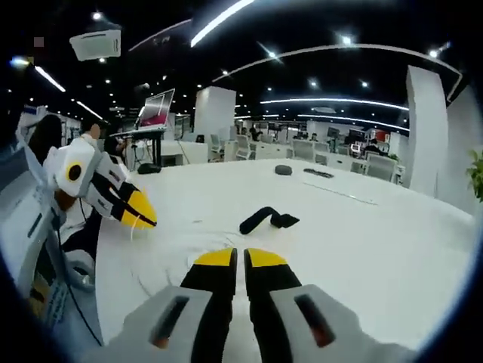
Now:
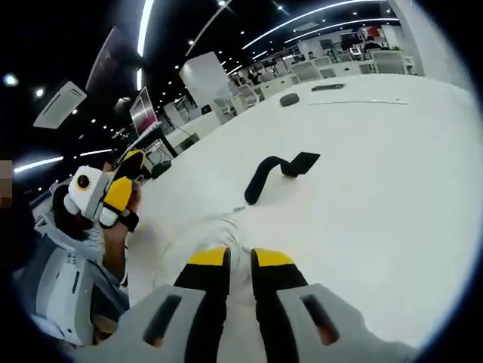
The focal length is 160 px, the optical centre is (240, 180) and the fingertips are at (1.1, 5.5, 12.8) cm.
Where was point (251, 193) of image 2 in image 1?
[246, 227]
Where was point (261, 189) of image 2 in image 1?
[255, 226]
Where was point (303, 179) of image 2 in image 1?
[285, 232]
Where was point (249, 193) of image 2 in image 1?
[244, 226]
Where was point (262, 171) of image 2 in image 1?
[259, 214]
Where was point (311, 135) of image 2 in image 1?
[295, 205]
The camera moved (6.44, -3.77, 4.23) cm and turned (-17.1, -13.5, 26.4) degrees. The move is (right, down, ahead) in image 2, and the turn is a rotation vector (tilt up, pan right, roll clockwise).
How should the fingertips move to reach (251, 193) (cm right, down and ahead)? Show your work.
Same point in image 1: (246, 227)
Lens distortion: small
Corrected for the turn = (246, 227) rotated by (17.1, 13.5, -26.4) degrees = (293, 164)
Shift in x = 293 − 251 = 42 px
Pixels from centre = 293 − 240 = 53 px
Depth = (focal length × move right − pixels from centre × move ahead) / shift = (160 × 6.44 − 53 × 4.23) / 42 = (1030.4 − 224.19) / 42 = 806.21 / 42 = 19.2 cm
Right of the camera ≈ 1.4 cm
Down from the camera ≈ 1.7 cm
Offset = (right, down, depth) − fingertips = (1.4, 1.7, 19.2) − (1.1, 5.5, 12.8) = (0.3, -3.8, 6.4) cm
Between the fingers? no
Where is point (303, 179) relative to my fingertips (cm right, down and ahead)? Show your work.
Same point in image 1: (285, 232)
Lens distortion: too large to triangulate
Estimated depth ≈ 17.9 cm
Right of the camera ≈ 7.5 cm
Down from the camera ≈ -0.1 cm
Offset = (right, down, depth) − fingertips = (7.5, -0.1, 17.9) − (1.1, 5.5, 12.8) = (6.4, -5.6, 5.1) cm
Between the fingers? no
